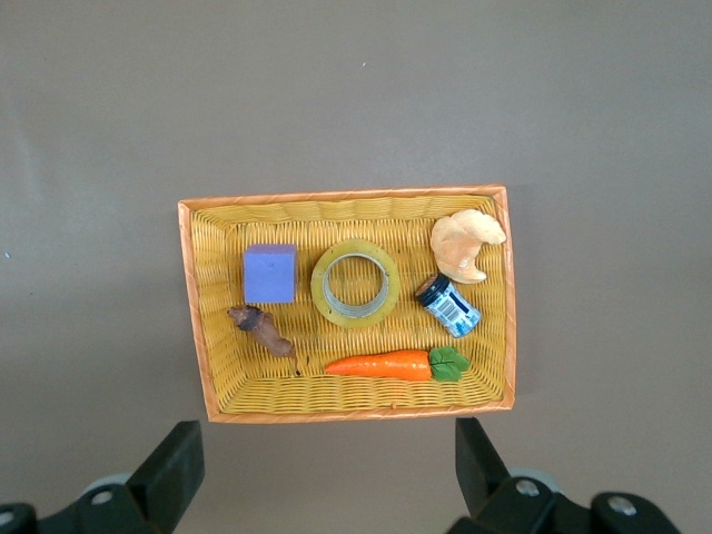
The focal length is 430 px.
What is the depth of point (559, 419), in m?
0.611
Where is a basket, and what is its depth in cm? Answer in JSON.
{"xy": [250, 386], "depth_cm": 58.2}
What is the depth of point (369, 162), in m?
0.566
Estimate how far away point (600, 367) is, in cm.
60.2
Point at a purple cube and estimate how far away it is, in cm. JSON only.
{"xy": [270, 264], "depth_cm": 51.5}
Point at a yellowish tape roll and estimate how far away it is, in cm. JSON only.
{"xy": [349, 316], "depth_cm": 54.8}
